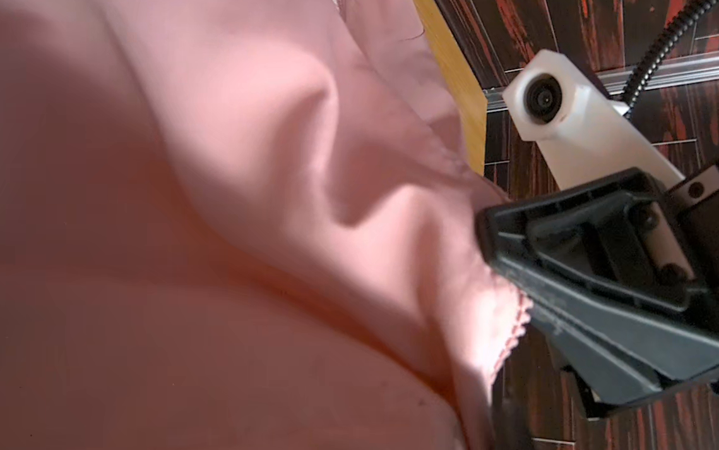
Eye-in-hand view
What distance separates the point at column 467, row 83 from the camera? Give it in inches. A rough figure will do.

28 in

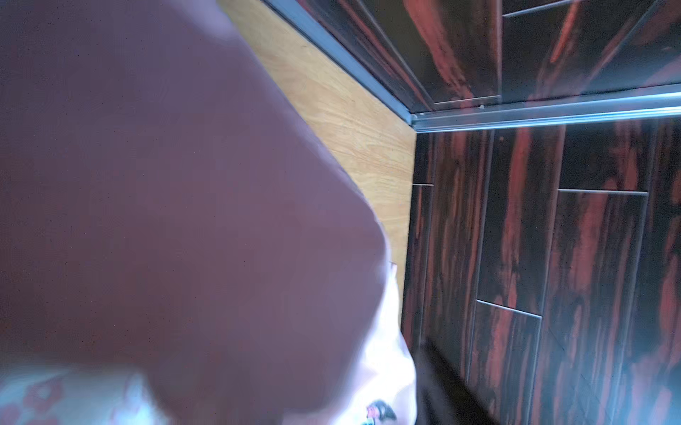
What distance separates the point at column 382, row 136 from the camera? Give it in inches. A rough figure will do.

15 in

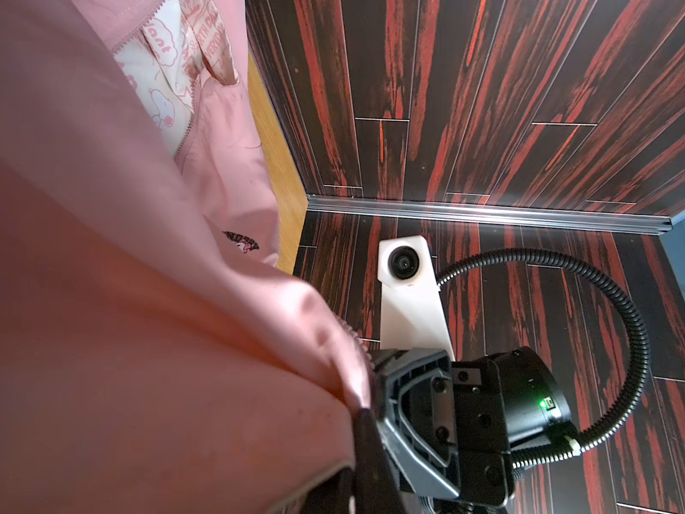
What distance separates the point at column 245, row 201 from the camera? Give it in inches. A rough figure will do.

15 in

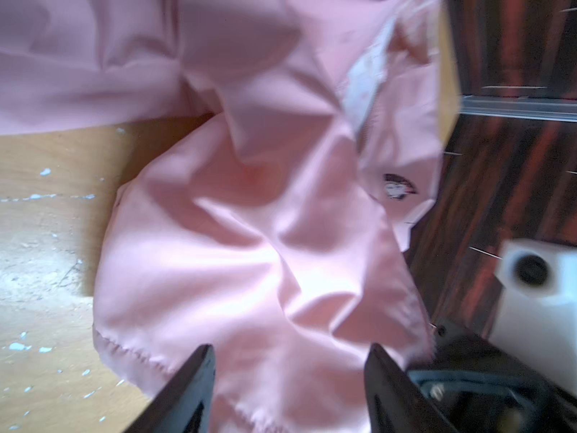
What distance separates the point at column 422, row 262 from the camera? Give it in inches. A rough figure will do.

28 in

